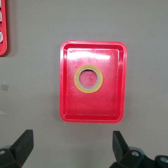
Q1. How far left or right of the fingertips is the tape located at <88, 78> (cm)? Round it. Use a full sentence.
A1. Taken left-right from the claw, the tape located at <88, 78> is located 4 centimetres to the right.

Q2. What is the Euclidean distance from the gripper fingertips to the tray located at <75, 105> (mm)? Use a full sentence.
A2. The separation between the fingertips and the tray located at <75, 105> measures 427 millimetres.

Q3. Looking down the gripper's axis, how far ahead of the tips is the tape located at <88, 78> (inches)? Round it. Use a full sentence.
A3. The forward offset of the tape located at <88, 78> from the gripper's fingertips along the gripper's axis is 17 inches.

